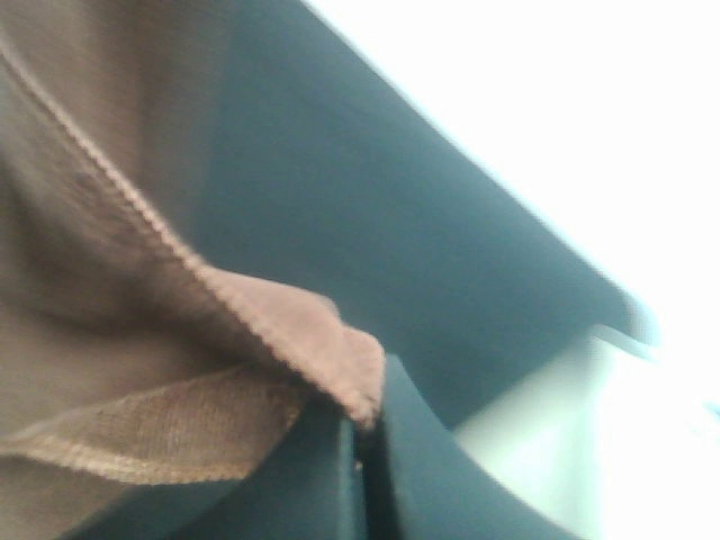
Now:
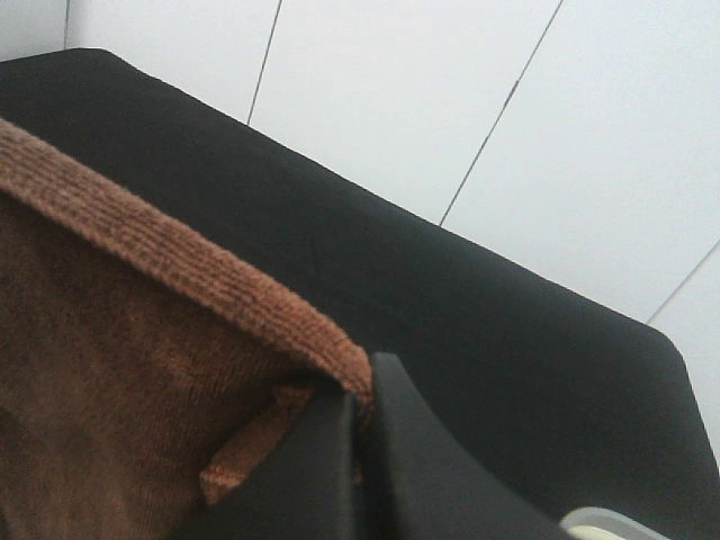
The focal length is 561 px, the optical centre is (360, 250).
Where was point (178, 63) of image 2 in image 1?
out of view
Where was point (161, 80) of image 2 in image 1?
out of view
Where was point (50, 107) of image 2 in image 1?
out of view
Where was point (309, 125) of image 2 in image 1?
out of view
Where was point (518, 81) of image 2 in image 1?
out of view
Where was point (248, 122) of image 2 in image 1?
out of view
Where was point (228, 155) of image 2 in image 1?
out of view
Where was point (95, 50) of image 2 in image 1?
out of view
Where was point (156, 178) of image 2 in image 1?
out of view
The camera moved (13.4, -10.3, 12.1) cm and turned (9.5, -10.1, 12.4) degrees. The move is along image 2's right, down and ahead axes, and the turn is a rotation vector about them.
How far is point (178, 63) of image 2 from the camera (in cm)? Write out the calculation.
Match in image 1: out of view, so can't triangulate
Estimated depth ~ 95.6 cm
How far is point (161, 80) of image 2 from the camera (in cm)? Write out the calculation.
Match in image 1: out of view, so can't triangulate
Estimated depth ~ 96.5 cm
